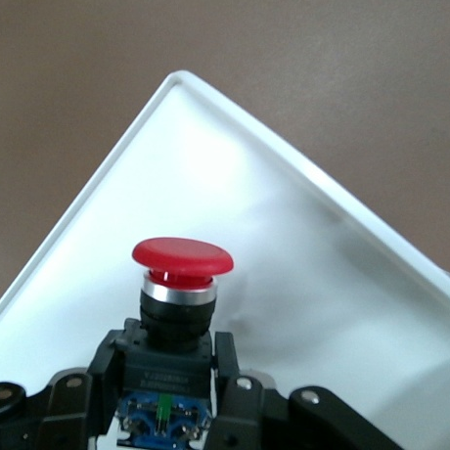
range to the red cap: 14 centimetres
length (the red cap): 4 centimetres
